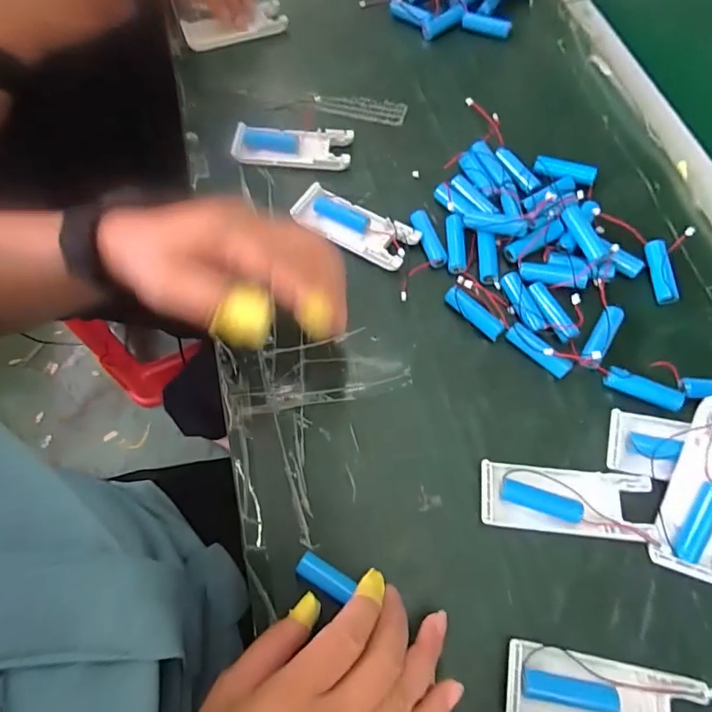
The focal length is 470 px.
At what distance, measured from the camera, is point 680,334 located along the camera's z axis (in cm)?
35.5

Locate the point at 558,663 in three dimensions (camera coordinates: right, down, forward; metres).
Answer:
(0.114, 0.173, 0.265)

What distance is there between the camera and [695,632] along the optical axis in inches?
10.80

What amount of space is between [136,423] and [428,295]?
912mm

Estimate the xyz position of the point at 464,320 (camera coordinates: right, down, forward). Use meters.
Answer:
(0.083, -0.027, 0.361)

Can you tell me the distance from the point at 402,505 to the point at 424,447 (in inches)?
1.64

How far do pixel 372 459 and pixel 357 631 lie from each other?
0.11 meters

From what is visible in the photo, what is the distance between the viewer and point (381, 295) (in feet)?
1.22

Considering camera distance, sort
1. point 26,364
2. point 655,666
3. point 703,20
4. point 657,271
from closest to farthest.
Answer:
point 655,666 < point 657,271 < point 703,20 < point 26,364

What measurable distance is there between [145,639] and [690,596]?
316 mm

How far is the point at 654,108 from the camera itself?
413 millimetres

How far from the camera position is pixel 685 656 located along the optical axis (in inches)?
10.56

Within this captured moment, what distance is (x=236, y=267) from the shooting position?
10.06 inches

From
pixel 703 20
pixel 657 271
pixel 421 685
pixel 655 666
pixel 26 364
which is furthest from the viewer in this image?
pixel 26 364

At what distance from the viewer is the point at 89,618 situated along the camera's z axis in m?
0.24

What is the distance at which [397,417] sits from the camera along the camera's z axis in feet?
1.10

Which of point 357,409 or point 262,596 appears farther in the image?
point 357,409

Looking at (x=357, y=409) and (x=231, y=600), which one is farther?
(x=231, y=600)

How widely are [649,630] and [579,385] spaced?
6.03 inches

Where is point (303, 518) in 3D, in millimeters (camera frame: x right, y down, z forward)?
(-34, 105, 306)

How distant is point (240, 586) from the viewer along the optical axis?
1.290 ft

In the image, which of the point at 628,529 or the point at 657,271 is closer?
the point at 628,529

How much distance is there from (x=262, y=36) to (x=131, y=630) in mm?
541
